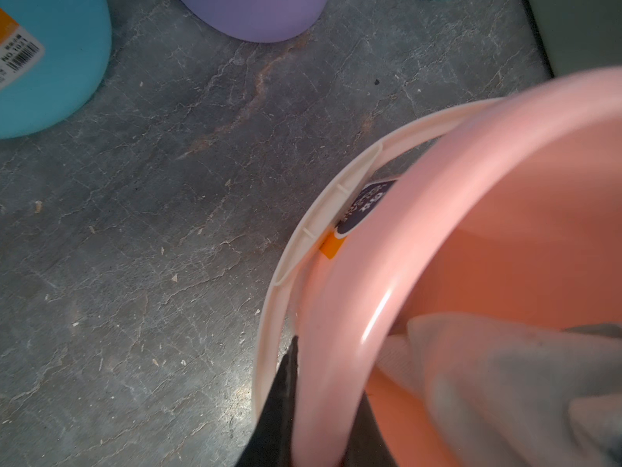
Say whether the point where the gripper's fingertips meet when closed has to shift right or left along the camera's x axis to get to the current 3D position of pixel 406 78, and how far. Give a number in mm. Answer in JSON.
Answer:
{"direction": "right", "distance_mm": 105}

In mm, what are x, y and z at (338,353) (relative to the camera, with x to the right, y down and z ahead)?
(7, 26, 61)

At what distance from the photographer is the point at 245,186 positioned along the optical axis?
0.242 meters

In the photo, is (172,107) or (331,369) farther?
(172,107)

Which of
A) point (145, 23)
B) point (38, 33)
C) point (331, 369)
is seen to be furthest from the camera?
point (145, 23)

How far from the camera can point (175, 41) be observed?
0.230 m

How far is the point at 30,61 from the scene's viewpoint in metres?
0.145

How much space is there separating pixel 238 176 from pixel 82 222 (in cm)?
12.6

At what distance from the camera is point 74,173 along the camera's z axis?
0.212 metres

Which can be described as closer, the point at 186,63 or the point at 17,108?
the point at 17,108

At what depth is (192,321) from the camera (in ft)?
0.754

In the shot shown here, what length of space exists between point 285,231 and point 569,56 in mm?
406

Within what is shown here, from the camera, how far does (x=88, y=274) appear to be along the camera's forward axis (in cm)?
21.3

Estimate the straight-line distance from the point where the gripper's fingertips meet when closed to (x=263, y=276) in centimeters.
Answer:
15.5

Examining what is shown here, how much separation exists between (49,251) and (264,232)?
165 mm

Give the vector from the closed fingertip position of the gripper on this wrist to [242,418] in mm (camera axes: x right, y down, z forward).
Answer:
(-63, 106, 141)

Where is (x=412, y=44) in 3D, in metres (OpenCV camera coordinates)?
(0.115, -0.201, 0.287)

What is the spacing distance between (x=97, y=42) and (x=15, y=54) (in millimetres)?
62

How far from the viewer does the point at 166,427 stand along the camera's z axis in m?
0.224

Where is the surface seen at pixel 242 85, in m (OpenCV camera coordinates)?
(-0.064, -0.130, 0.243)

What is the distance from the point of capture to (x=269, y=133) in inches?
9.76

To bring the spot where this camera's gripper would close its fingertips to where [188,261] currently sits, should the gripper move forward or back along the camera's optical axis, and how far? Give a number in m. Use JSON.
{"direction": "forward", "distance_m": 0.133}

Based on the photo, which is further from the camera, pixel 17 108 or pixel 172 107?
pixel 172 107

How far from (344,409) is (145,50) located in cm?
29.1

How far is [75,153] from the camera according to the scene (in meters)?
0.212

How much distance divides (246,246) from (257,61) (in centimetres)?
16.5

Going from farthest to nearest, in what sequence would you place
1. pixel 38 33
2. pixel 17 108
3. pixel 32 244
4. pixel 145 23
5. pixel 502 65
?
pixel 502 65 > pixel 145 23 > pixel 32 244 > pixel 17 108 > pixel 38 33
